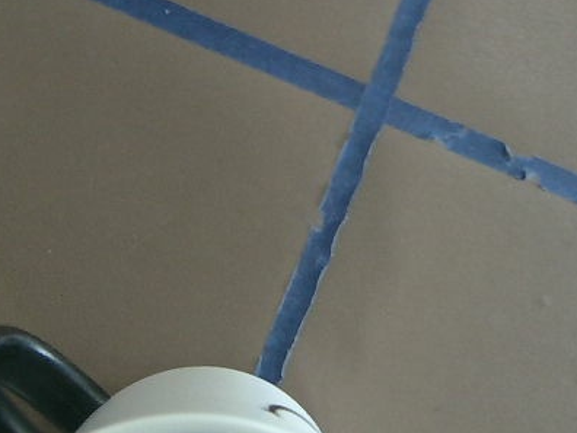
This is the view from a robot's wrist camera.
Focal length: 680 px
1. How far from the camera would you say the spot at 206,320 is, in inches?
8.4 inches from the camera.
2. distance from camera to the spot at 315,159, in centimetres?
Estimated at 21.9 centimetres.
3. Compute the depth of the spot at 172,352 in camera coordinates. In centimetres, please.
About 21.3 centimetres.
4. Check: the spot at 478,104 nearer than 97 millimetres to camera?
No.
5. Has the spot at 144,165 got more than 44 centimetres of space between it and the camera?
No.
